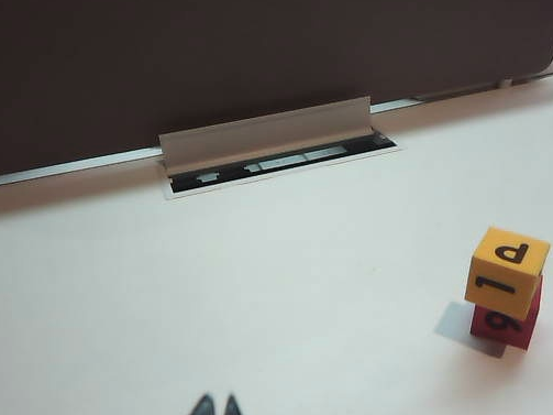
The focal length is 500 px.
Question: What's the camera depth reading for pixel column 265, row 97? A rough figure will do.
Answer: 89 cm

Question: Estimate the distance that separates pixel column 197, row 138 and pixel column 309, row 50. A rough figure will do.
Answer: 25 cm

Question: How far from pixel column 144, row 241 is pixel column 499, row 25? A rough figure will do.
Answer: 81 cm

